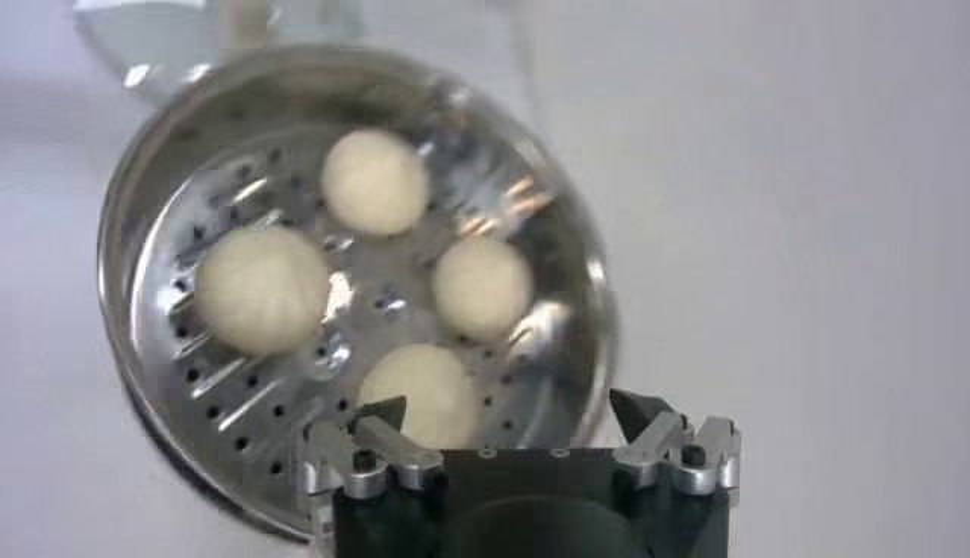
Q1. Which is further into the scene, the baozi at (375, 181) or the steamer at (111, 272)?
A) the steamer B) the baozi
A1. B) the baozi

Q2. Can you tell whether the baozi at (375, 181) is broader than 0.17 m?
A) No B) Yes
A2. A) No

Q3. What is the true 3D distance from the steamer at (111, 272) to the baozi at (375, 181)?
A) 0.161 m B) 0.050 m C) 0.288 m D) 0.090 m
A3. A) 0.161 m

